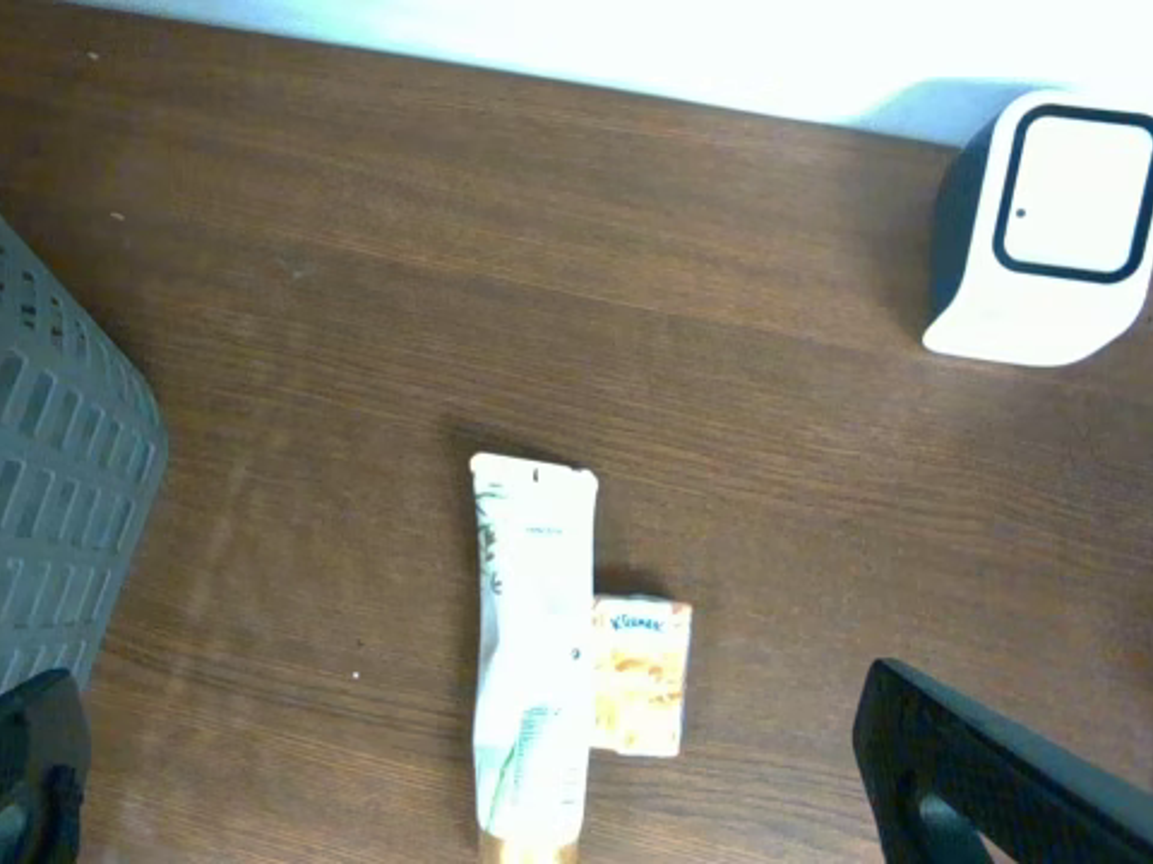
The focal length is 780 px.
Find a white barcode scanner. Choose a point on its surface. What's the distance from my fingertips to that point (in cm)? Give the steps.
Where the fingertips would meet: at (467, 709), depth: about 9.5 cm
White barcode scanner: at (1055, 188), depth: about 39.9 cm
Ahead = object depth - fingertip depth = 39.9 - 9.5 = 30.4 cm
Right of the fingertips: about 30.1 cm
Down from the fingertips: about -16.1 cm
Straight-line distance = sqrt(ahead^2 + right^2 + down^2) = sqrt(30.4^2 + 30.1^2 + (-16.1)^2) = 45.7 cm
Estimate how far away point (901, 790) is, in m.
0.09
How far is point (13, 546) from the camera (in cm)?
30.6
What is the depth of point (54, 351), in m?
0.30
